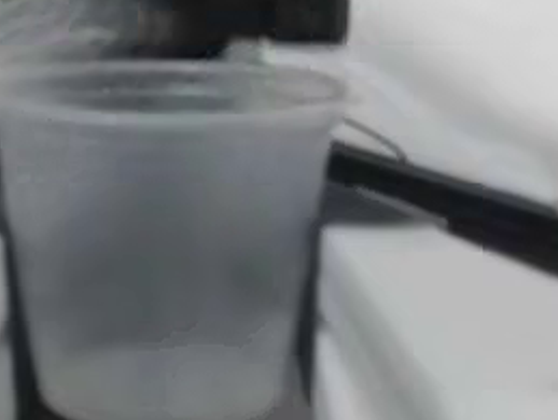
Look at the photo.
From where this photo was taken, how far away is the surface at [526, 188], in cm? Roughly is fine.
The surface at [526, 188] sits about 82 centimetres away.
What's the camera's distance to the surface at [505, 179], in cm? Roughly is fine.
Maybe 83 centimetres.
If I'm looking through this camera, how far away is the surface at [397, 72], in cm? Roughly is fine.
About 85 centimetres.
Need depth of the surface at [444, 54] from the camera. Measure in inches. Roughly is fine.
Its depth is about 33 inches.
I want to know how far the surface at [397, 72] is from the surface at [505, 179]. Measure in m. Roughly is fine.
It's about 0.09 metres.
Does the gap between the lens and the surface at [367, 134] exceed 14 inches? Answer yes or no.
yes
